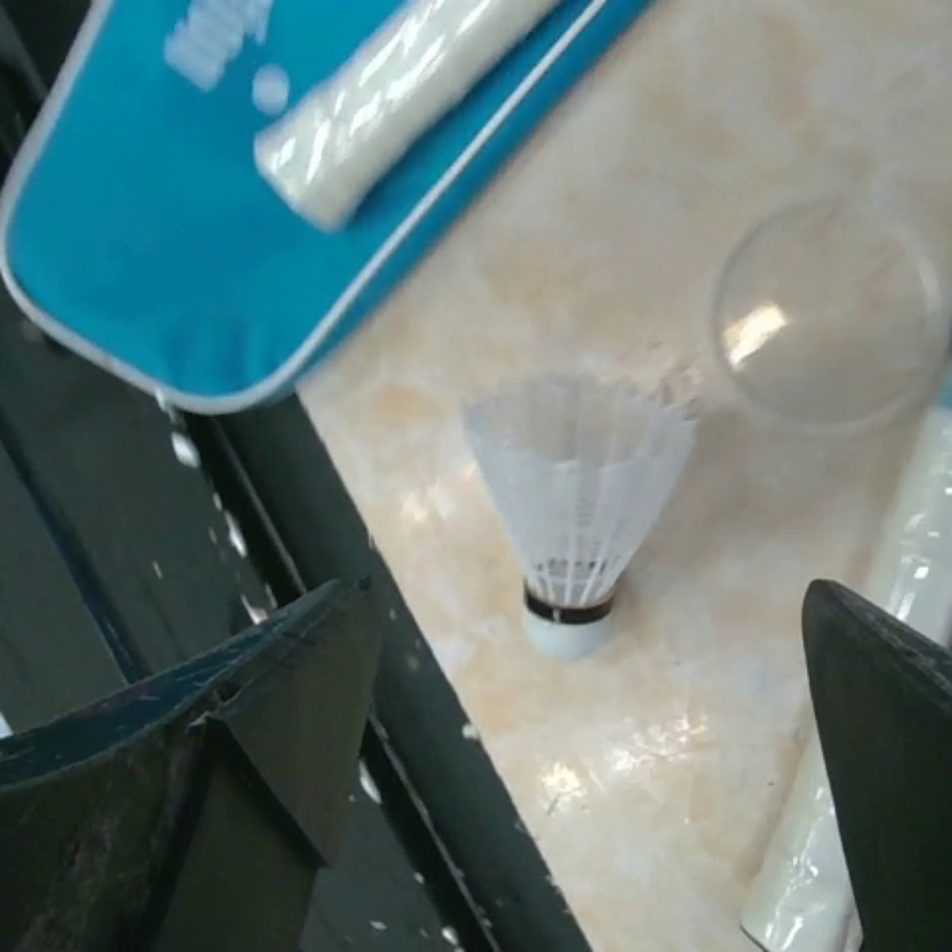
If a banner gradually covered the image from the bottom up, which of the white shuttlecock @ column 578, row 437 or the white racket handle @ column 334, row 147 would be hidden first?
the white shuttlecock
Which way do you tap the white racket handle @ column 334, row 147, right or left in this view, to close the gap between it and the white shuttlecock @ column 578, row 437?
right
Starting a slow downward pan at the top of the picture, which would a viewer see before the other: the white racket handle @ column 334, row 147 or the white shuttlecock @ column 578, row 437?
the white racket handle
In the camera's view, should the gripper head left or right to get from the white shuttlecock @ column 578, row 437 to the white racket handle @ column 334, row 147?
left
